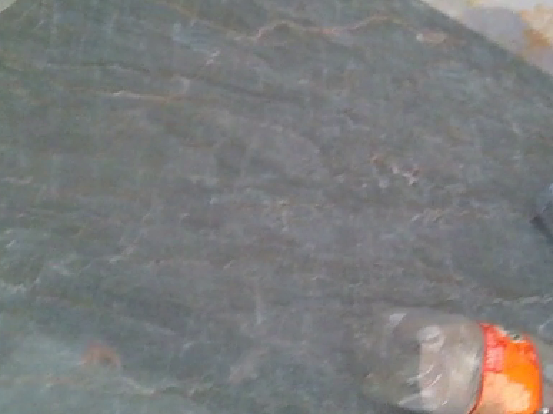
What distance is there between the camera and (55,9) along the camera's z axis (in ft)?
1.279

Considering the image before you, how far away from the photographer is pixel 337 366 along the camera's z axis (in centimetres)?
31.5

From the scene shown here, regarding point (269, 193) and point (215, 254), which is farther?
point (269, 193)

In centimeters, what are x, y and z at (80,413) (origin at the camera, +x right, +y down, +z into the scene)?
(-9.3, 9.8, 26.4)

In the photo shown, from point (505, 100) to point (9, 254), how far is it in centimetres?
41.5

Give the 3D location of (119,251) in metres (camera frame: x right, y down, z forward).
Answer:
(-0.087, 0.025, 0.312)

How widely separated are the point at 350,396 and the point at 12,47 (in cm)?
29.8

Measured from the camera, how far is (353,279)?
0.350 meters

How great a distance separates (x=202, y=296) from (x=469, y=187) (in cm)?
22.8

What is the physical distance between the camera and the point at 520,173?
1.481 ft

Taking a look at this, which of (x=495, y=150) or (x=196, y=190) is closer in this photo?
(x=196, y=190)

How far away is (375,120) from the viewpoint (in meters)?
0.430

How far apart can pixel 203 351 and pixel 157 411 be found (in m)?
0.038

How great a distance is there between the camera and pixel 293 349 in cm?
31.3

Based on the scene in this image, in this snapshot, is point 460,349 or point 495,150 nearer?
point 460,349

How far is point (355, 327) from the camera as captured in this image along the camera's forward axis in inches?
13.06

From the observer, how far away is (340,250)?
1.174 feet
